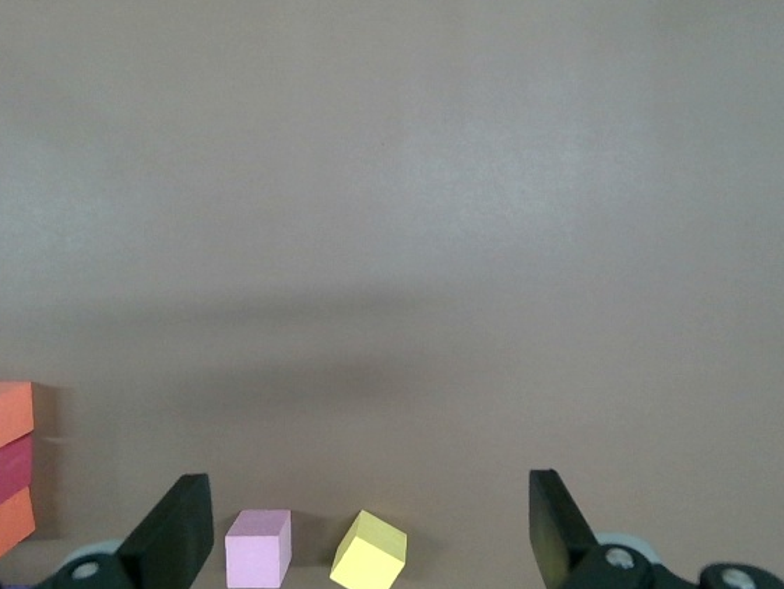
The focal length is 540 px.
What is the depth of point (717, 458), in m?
0.63
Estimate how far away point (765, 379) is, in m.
0.62
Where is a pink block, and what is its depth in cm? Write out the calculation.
Position in the image: (259, 536)
Edge pixels: (227, 549), (291, 549)
Span in pixels = 291 - 227 = 64 px
Physical span ≈ 7.2 cm
Depth = focal length * physical span / span in pixels = 540 * 7.2 / 64 = 60.8 cm
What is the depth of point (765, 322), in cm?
61.2
